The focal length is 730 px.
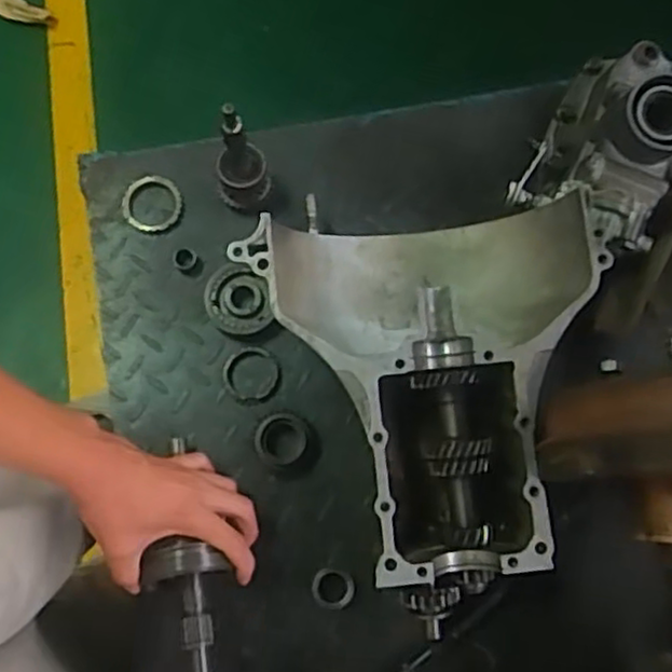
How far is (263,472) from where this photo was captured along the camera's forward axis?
2.202 ft

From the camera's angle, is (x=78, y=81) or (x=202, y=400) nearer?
(x=202, y=400)

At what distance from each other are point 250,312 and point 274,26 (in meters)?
1.234

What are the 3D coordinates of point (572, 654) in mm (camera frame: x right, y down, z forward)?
(201, 270, 622)

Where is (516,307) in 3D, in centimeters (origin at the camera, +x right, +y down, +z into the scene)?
(16.2, -2.5, 65.6)

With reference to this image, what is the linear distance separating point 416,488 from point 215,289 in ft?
0.858

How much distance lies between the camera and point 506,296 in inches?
26.21

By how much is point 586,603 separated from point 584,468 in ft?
0.668

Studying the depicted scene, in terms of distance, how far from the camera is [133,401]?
67.9 centimetres

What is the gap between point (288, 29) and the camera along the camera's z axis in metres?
1.707

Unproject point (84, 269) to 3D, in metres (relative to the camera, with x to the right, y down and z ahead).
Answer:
(-0.491, -0.131, 1.431)

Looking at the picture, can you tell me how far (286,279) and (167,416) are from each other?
0.561 ft

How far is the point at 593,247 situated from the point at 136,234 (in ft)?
1.388

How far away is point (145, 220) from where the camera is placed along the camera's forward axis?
71.9 cm

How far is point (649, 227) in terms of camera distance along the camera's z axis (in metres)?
0.664

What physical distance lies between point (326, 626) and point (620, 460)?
0.991 feet

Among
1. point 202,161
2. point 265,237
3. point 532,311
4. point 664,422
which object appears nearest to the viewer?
point 664,422

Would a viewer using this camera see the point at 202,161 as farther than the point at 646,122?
Yes

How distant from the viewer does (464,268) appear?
2.294 feet

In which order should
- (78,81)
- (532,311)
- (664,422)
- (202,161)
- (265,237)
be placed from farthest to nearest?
(78,81) → (202,161) → (532,311) → (265,237) → (664,422)

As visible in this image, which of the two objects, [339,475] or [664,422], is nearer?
[664,422]

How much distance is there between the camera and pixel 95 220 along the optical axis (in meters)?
0.717

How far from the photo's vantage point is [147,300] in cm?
70.2
